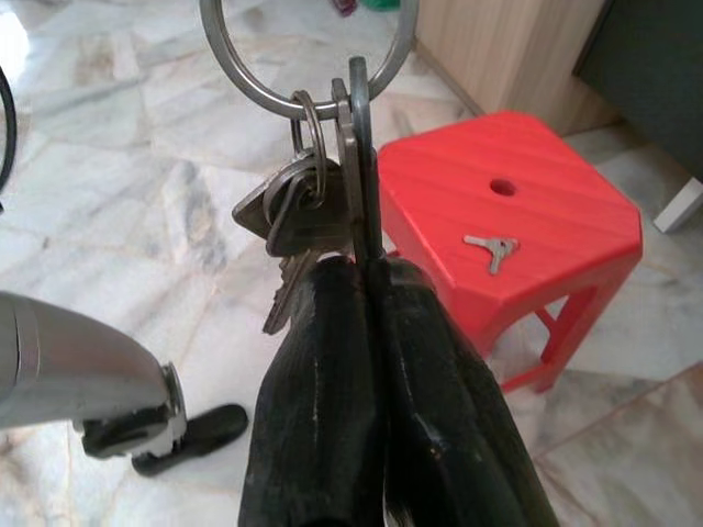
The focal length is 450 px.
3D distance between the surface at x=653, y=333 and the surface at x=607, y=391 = 16.3 cm
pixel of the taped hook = can't see any taped hook
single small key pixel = x=502, y=249
